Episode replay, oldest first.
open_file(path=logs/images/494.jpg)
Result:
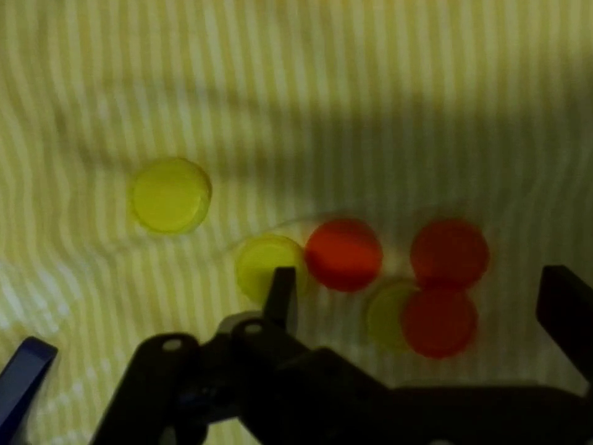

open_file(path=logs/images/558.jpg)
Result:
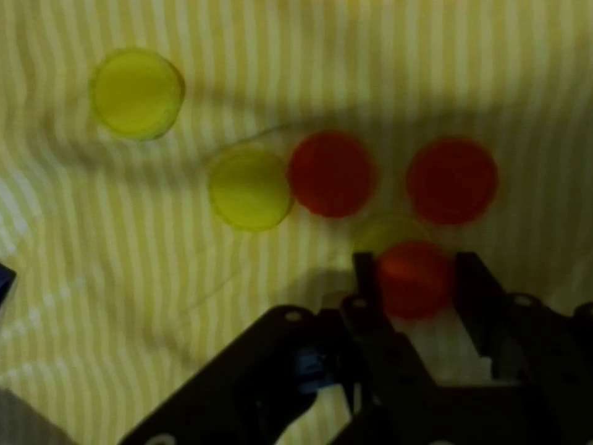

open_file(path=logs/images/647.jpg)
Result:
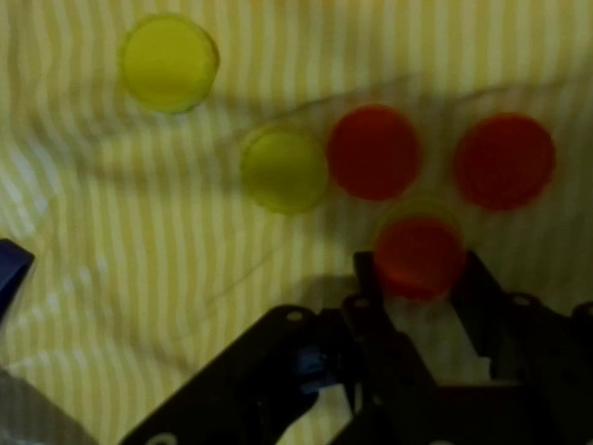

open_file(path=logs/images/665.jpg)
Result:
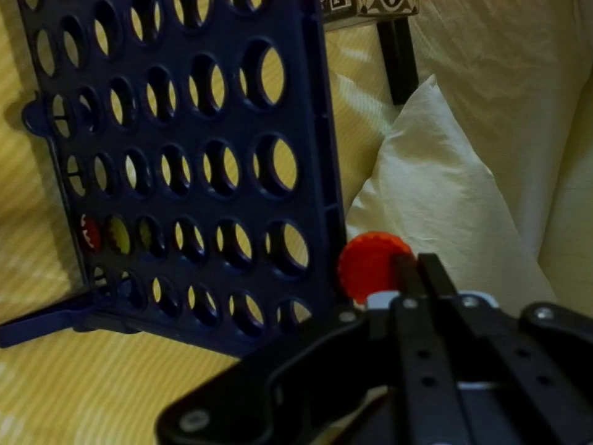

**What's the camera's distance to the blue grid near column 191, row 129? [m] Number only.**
0.208

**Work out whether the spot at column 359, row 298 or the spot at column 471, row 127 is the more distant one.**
spot at column 471, row 127

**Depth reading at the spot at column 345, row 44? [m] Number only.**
0.551

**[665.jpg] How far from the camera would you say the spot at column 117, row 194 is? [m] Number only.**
0.259

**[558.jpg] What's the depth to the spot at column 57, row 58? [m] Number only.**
0.175

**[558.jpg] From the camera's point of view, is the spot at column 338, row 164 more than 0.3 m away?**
No

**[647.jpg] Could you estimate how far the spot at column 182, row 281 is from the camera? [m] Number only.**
0.182

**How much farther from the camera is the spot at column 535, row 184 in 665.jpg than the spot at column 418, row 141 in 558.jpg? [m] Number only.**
0.957

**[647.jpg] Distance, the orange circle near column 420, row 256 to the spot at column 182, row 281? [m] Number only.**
0.094

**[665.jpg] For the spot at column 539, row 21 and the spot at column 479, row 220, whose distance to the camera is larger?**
spot at column 539, row 21

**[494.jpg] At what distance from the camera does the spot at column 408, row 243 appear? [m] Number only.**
0.187

